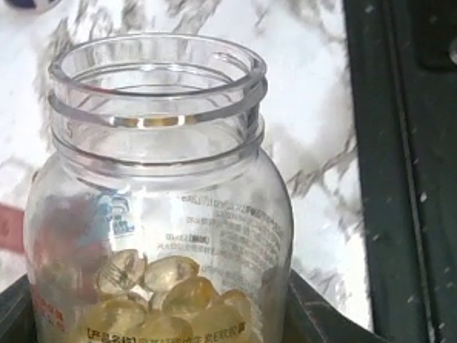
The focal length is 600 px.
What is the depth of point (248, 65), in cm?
10.6
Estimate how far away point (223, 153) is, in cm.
10.0
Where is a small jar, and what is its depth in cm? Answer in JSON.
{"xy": [159, 223], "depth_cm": 10.0}
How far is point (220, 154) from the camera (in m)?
0.100
